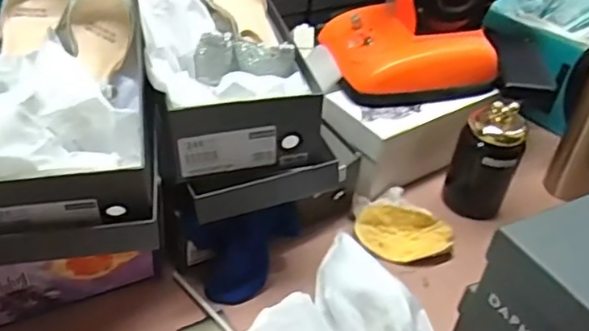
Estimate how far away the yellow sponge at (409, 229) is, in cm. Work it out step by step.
Edge pixels: (354, 225), (453, 244)
Real span: about 12.9 cm
Span in pixels = sqrt((453 - 354)^2 + (244 - 225)^2) = 101 px
Focal length: about 600 px
Depth = focal length * real span / span in pixels = 600 * 12.9 / 101 = 76.6 cm
